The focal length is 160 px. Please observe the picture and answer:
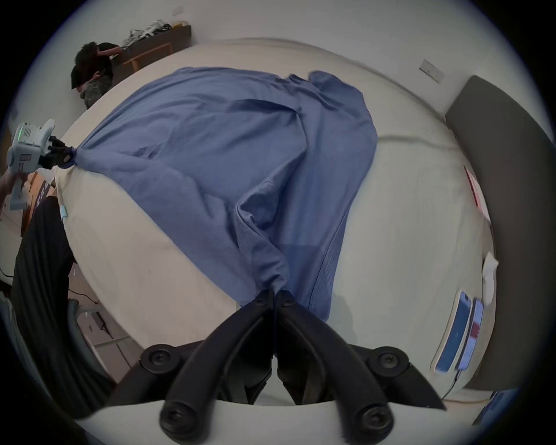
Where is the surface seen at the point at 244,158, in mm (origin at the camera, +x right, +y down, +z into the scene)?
(-43, -83, 199)

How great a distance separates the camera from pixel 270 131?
0.215 metres

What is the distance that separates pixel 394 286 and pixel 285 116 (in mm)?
282

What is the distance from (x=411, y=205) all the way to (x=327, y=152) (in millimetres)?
148

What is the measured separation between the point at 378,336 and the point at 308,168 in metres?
0.217

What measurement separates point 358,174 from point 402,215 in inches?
3.27

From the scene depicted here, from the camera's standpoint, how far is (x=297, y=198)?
0.591 feet

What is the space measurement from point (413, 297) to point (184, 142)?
376 mm

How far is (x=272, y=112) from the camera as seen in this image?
0.741 ft

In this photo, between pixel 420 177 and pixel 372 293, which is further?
pixel 420 177

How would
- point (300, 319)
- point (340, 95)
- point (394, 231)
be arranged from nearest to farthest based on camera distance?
point (300, 319) → point (394, 231) → point (340, 95)

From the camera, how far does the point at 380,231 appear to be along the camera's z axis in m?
0.172

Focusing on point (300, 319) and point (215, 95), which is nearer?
point (300, 319)

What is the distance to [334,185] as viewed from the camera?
0.192 m

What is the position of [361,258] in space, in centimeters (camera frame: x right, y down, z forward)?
(9.2, 4.0, 16.5)

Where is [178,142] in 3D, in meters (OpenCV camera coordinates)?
(-0.150, -0.121, 0.199)

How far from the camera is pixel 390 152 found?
0.227 m

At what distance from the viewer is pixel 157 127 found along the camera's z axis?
21.1cm

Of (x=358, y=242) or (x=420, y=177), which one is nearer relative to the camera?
(x=358, y=242)

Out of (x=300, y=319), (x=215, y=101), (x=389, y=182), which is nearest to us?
(x=300, y=319)

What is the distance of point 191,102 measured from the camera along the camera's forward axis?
235 mm

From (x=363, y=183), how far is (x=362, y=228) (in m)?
0.065

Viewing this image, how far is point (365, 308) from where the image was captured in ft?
0.476
